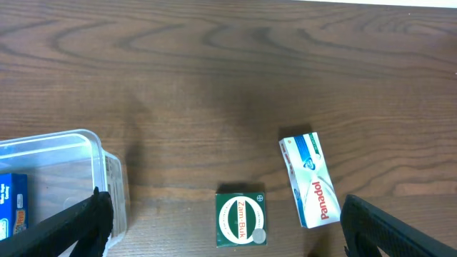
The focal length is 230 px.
(1) Given that the blue box near <13, 181> won't move, must the green Zam-Buk box near <240, 207> go left or right to reach it?
a. right
b. left
Solution: b. left
(2) moving the gripper 2 inches forward: do the fingertips end up past the blue box near <13, 181>?
a. No
b. Yes
Solution: a. No
(3) Moving forward 10 inches, would the gripper's fingertips go farther than the green Zam-Buk box near <240, 207>?
a. Yes
b. No
Solution: a. Yes
